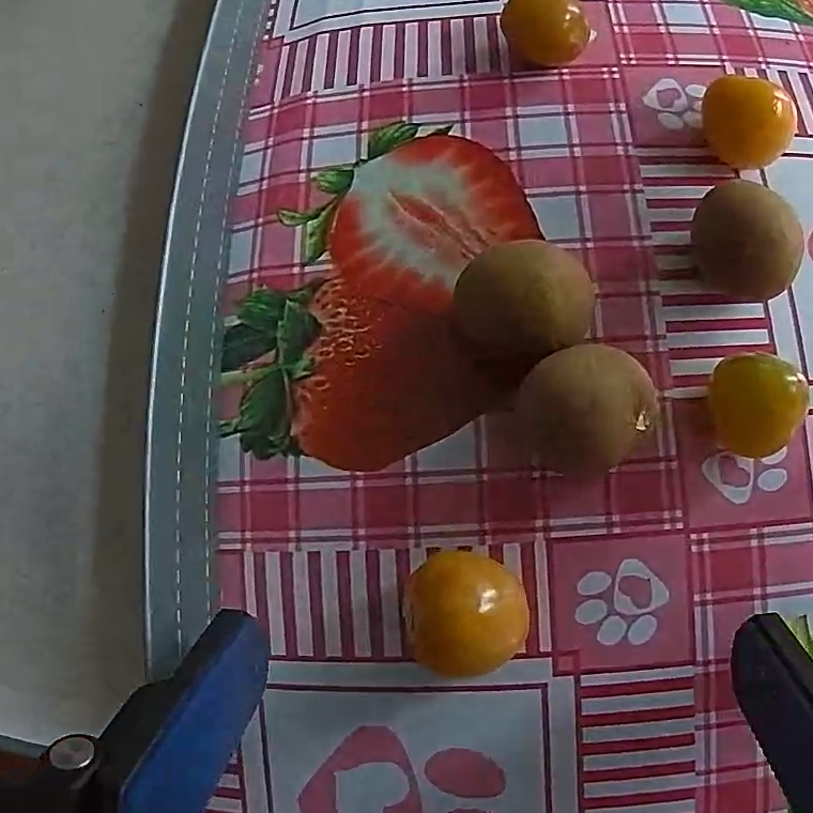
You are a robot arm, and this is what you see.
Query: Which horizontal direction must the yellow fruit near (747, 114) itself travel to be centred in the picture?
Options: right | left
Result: left
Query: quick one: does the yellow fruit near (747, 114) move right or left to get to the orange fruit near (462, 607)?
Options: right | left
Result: left
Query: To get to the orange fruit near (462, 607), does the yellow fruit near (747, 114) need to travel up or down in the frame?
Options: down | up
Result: down
